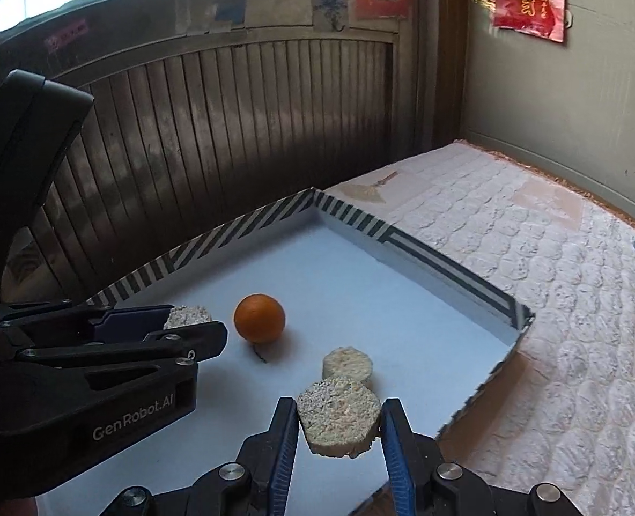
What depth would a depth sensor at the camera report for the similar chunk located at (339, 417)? roughly 103 millimetres
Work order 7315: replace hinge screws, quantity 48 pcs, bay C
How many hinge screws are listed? 48 pcs
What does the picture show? A black gripper holds a pale, crumbly round chunk over a shallow white-lined box, with an orange fruit, more chunks and another black gripper nearby.
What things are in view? There are two black grippers, pale crumbly chunks, a round orange fruit, a shallow box, a quilted white surface, a ribbed dark panel and a red packet on the wall.
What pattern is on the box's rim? The rim has dark and light stripes.
